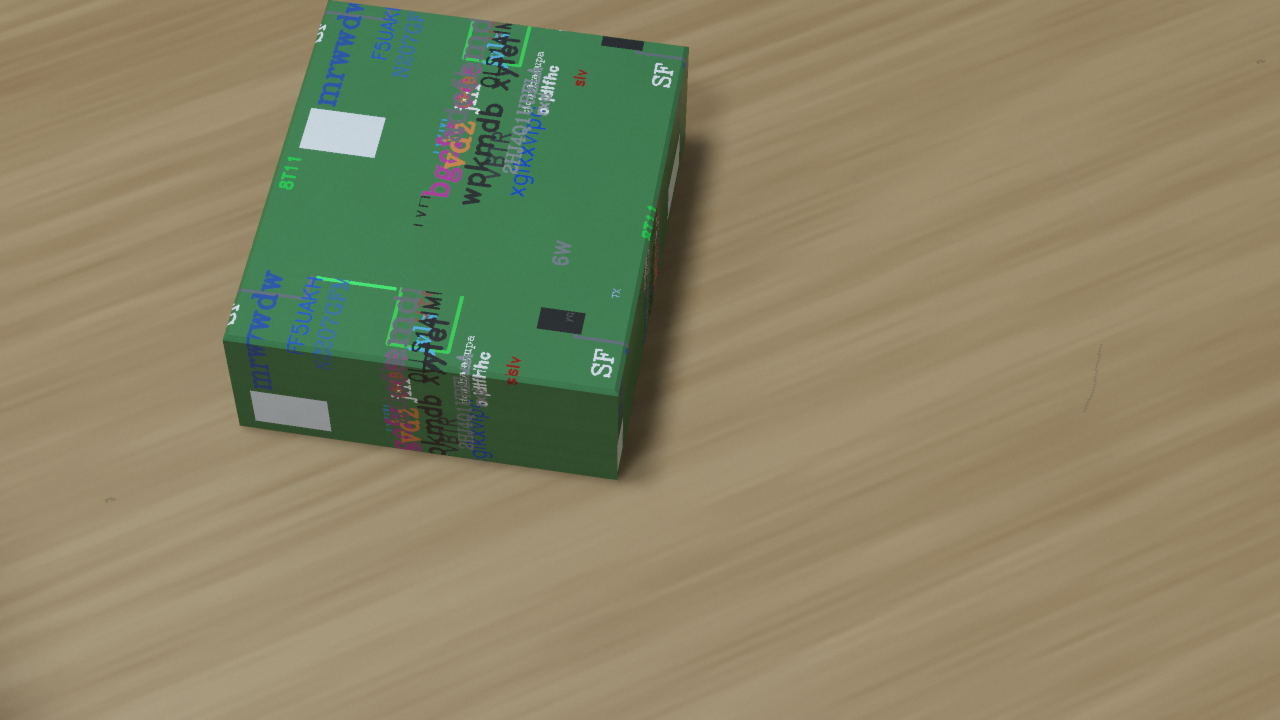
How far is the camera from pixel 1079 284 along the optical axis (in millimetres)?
515

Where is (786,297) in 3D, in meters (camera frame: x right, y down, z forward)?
(0.028, -0.012, 0.513)

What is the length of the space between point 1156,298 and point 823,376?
68mm

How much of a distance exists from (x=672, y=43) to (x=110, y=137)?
11.7 centimetres

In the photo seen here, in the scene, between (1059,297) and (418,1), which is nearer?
(1059,297)

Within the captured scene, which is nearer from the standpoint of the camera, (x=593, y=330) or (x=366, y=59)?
(x=593, y=330)

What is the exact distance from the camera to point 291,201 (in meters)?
0.488

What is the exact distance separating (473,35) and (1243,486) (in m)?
0.169

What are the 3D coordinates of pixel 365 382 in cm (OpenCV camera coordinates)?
(-4.9, 0.4, 47.4)

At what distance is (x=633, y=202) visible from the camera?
488mm

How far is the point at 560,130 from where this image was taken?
0.498 meters

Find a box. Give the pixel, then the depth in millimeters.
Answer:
(462, 240), 483 millimeters

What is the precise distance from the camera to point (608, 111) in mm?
501

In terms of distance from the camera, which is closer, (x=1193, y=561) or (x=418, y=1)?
(x=1193, y=561)

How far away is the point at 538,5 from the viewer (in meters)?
0.555

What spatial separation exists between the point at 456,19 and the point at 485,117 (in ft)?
0.084

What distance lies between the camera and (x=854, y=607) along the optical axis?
18.64 inches

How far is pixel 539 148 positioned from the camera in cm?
49.6
